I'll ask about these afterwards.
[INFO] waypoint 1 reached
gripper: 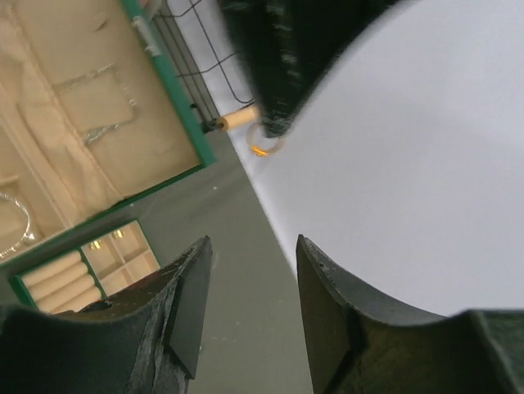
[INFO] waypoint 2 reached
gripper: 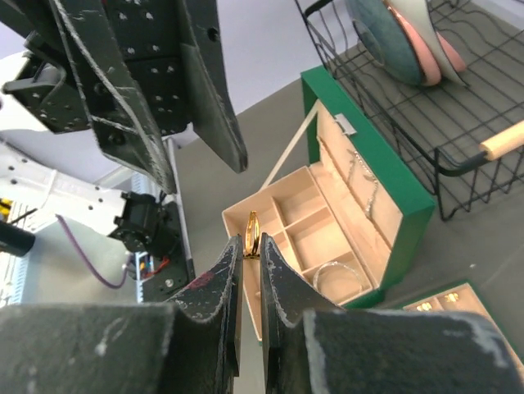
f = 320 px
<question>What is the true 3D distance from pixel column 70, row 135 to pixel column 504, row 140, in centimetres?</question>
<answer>About 81.2 cm</answer>
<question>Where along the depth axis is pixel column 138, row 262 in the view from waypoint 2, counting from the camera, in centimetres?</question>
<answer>About 65.9 cm</answer>
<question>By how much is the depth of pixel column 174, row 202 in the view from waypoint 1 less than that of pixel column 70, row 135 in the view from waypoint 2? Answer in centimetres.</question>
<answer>21.4 cm</answer>
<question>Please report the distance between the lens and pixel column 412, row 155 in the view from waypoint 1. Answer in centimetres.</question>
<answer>About 58.0 cm</answer>
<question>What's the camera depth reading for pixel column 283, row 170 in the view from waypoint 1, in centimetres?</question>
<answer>About 70.4 cm</answer>
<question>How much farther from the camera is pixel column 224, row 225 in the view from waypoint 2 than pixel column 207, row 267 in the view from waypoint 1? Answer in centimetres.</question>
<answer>48.3 cm</answer>
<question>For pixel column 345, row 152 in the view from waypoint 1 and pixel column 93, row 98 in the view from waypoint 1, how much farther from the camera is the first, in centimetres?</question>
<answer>About 32.5 cm</answer>
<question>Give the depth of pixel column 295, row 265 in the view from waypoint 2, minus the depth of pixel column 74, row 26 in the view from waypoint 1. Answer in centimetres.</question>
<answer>22.1 cm</answer>
